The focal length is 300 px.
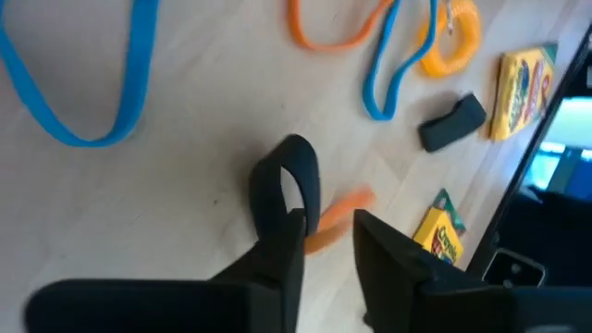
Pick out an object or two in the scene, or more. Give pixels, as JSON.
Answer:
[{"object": "orange band", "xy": [335, 219]}]

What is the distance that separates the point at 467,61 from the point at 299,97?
13.2 centimetres

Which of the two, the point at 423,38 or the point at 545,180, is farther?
the point at 545,180

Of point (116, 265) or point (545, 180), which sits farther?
point (545, 180)

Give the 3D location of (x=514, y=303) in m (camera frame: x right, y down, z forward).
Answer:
(0.026, 0.016, 0.036)

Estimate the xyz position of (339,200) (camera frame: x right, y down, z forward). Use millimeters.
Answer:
(22, 16, 161)

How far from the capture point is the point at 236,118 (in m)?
0.114

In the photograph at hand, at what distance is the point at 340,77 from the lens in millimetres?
140

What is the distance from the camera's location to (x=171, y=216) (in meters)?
0.108

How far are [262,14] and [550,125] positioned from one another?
39.7cm

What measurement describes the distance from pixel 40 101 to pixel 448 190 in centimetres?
24.9

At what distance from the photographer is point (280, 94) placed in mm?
123

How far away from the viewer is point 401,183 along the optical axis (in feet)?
0.638

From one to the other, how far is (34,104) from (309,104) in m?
0.093

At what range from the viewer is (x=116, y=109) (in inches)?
3.51

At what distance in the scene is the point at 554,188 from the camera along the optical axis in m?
0.368

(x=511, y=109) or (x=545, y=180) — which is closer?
(x=511, y=109)

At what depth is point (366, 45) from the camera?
145mm
